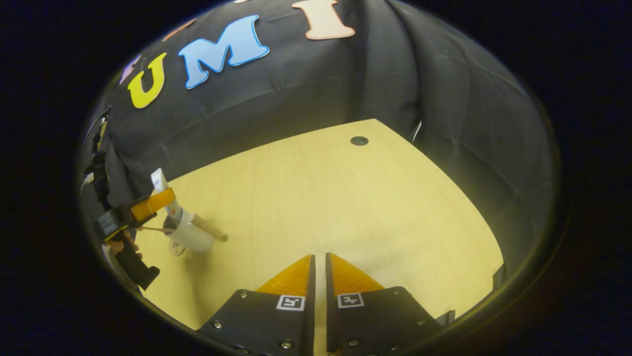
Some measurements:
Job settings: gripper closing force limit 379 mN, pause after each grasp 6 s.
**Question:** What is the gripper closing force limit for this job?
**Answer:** 379 mN

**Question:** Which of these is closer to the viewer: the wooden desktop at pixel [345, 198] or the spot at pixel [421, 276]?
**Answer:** the spot at pixel [421, 276]

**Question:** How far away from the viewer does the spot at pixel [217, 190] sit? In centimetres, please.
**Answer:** approximately 42.6 cm

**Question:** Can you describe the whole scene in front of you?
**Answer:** Through a wide fisheye view, I see a pale wooden table in front of a black cloth backdrop decorated with large colourful letters. My two-fingered gripper with orange tips is at the bottom of the view. At the left, another gripper with an orange finger is beside a white cup holding a few items.

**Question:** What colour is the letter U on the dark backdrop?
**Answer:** Yellow

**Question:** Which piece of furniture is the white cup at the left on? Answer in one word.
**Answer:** Table

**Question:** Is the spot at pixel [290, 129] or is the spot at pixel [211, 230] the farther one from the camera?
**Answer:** the spot at pixel [290, 129]

